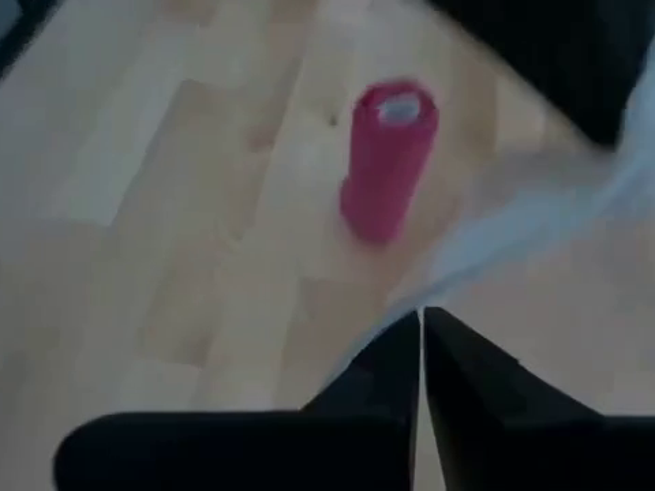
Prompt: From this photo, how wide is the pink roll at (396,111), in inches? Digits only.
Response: 1.6

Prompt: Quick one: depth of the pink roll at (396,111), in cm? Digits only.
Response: 22.4

